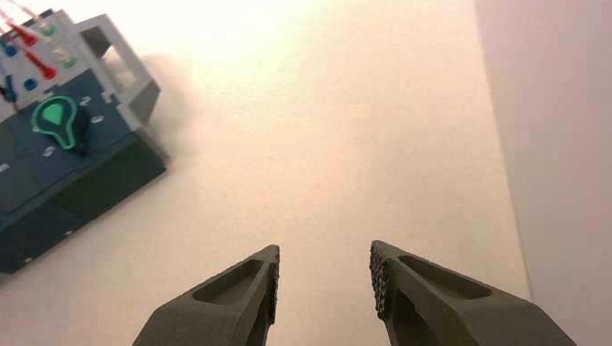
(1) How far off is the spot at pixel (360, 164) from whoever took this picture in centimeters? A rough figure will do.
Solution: Roughly 44 cm
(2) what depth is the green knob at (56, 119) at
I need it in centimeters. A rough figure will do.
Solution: Roughly 36 cm
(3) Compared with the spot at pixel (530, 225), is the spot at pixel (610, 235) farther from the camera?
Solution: No
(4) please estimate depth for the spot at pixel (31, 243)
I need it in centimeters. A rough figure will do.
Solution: Roughly 39 cm
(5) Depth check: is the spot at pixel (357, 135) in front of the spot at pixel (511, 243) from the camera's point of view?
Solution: No
